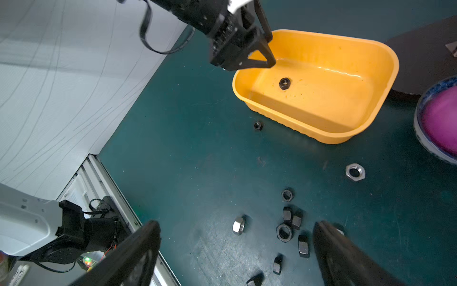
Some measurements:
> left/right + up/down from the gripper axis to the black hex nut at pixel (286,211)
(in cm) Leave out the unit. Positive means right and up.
[8.5, -12.3]
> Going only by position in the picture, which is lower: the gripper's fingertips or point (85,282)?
point (85,282)
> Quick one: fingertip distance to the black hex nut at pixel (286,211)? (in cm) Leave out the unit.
19.3
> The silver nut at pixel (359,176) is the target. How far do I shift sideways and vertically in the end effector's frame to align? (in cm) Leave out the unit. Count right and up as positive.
[19.4, -6.9]
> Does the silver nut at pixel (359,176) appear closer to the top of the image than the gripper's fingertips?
yes
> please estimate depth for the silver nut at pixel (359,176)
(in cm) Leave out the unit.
24.7
